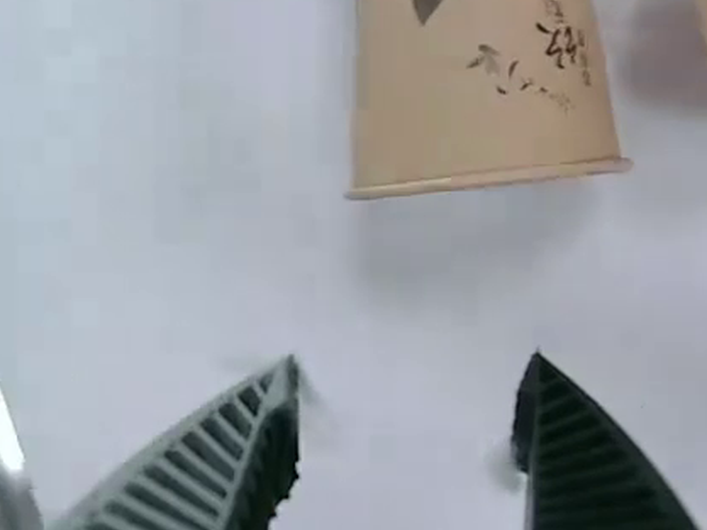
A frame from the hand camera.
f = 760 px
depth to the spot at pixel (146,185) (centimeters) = 31.8
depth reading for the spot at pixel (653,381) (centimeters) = 22.9
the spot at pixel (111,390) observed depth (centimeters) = 36.2
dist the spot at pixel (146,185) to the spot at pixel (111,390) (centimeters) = 10.7
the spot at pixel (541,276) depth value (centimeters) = 23.9
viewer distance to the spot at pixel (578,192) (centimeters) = 22.6
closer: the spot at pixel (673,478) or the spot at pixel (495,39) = spot at pixel (495,39)
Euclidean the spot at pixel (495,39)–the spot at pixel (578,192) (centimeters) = 6.9
